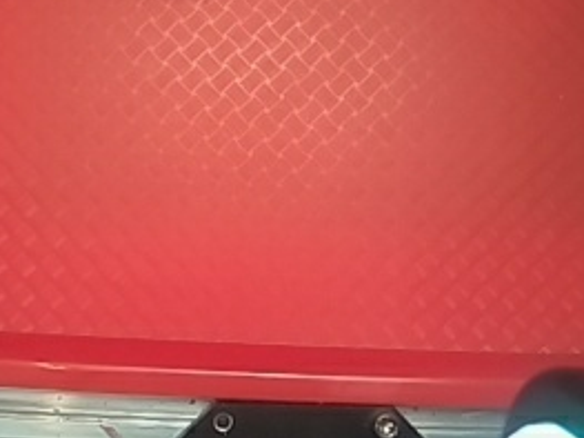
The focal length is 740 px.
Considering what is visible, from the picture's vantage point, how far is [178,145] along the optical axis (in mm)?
288

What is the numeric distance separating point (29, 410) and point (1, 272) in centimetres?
5.5

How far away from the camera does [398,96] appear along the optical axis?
0.977 feet

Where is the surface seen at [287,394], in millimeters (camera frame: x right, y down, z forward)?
(-1, 65, 276)

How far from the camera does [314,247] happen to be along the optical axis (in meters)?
0.292

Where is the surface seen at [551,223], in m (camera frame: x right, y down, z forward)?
(0.103, 0.002, 0.302)

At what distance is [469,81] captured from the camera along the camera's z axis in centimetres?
30.1

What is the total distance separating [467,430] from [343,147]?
0.396 feet

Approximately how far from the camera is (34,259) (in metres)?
0.280

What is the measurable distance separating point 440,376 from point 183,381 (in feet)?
0.314

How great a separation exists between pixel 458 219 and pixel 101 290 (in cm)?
14.3

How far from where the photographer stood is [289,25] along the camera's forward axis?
0.294 metres

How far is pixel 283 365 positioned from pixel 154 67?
0.415ft

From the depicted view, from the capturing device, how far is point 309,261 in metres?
0.292

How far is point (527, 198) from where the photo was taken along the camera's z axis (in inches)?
11.88

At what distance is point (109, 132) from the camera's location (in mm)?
285

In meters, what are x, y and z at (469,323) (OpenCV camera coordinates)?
(0.069, 0.041, 0.297)

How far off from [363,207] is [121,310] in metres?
0.103
